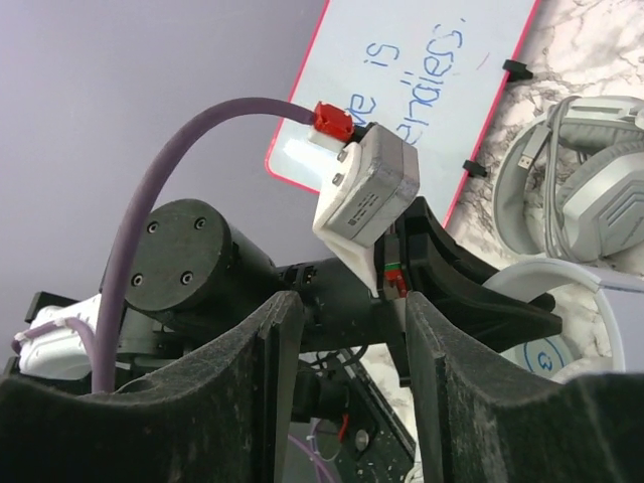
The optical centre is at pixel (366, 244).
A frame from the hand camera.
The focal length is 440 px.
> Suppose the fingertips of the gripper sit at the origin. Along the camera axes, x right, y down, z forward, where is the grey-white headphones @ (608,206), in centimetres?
21.3, -5.1, 22.3
